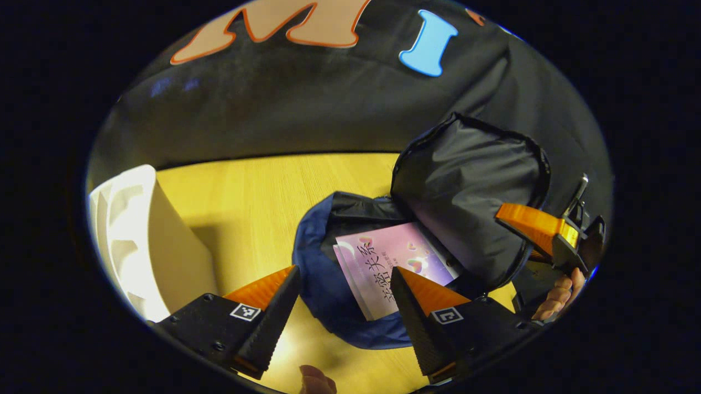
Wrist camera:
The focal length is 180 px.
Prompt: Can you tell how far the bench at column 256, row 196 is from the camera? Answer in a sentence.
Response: The bench at column 256, row 196 sits 35.0cm from the camera.

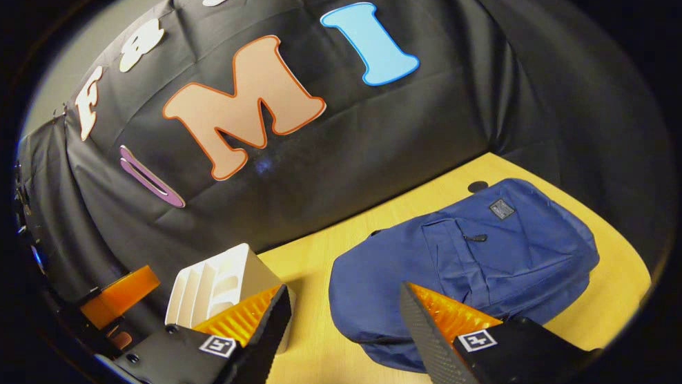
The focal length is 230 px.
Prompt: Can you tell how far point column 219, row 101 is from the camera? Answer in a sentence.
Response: Point column 219, row 101 sits 48.0cm from the camera.

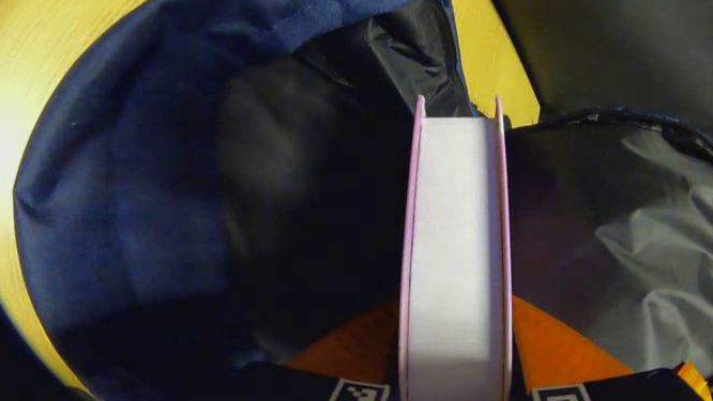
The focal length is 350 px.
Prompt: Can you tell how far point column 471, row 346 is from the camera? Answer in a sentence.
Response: Point column 471, row 346 sits 9.6cm from the camera.

